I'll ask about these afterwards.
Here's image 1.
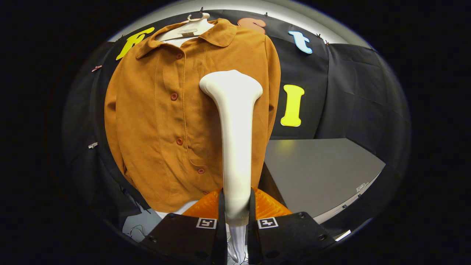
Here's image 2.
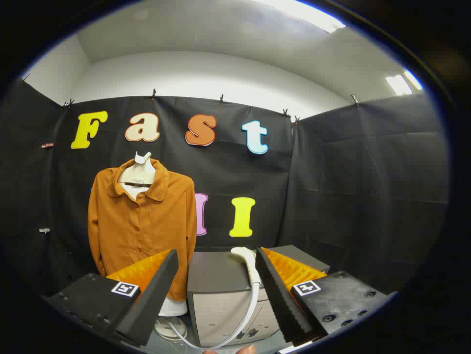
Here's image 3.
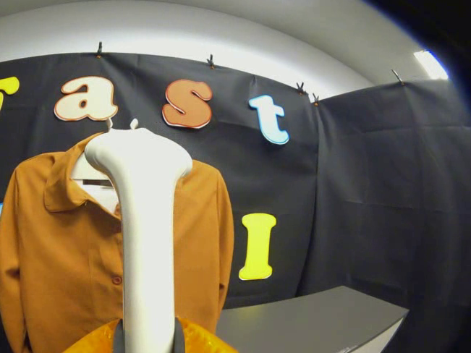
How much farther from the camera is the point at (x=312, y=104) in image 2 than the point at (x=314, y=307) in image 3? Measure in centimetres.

95 centimetres.

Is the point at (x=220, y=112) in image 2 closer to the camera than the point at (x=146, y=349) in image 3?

No.

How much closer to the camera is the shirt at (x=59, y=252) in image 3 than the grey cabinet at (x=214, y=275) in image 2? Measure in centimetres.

18 centimetres.

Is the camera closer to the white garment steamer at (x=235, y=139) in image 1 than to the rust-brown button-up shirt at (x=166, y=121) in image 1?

Yes.

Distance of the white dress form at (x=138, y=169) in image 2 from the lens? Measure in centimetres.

51 centimetres.

